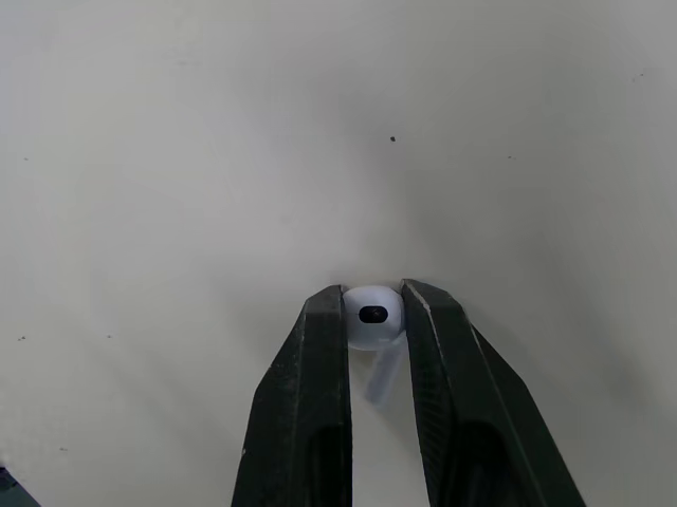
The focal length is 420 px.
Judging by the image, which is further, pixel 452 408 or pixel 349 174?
pixel 349 174

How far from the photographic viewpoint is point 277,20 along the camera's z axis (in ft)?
0.291

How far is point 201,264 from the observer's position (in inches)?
4.17

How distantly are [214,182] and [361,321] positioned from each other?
49 millimetres

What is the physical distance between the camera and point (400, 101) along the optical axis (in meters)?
0.091

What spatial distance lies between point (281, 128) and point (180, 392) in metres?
0.080

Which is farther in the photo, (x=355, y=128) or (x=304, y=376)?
(x=355, y=128)

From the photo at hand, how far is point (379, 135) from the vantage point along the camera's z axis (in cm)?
9.3

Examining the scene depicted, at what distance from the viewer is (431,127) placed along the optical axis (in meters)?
0.092

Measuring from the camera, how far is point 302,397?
0.065 meters

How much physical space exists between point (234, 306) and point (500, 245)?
6.9 cm

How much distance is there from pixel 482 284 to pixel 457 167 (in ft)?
0.096

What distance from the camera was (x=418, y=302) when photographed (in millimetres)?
85

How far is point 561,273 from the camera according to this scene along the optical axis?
97 millimetres

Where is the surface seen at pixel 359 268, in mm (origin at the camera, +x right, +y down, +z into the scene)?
(4, 4, 103)

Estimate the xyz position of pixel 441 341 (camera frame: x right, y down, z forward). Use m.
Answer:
(0.017, 0.015, 0.072)

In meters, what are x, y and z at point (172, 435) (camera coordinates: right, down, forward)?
(-0.051, 0.054, 0.122)

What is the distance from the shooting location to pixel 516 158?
0.301ft

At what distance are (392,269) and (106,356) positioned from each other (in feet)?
0.283

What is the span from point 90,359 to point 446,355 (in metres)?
0.105
